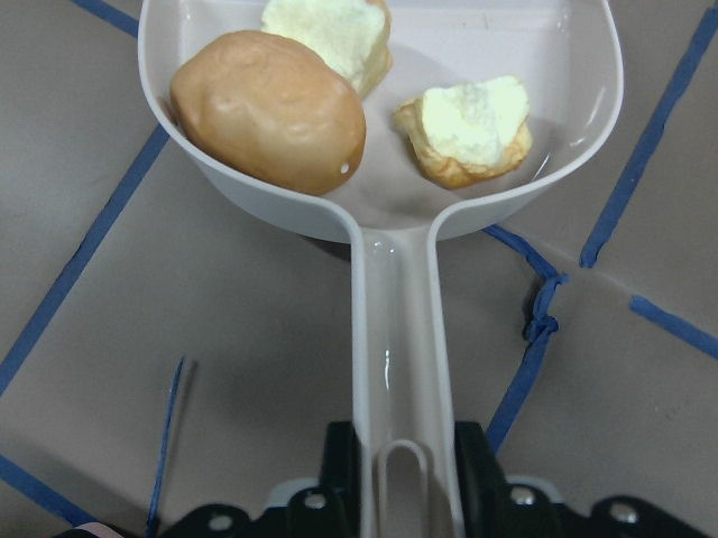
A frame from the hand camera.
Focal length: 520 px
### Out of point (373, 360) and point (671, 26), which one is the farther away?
Point (671, 26)

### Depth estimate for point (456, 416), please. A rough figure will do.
Around 270 millimeters

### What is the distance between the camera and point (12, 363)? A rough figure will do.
Around 278 millimeters

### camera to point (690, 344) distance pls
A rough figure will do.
Around 274 millimeters

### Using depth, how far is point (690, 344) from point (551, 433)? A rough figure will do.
Around 88 millimeters

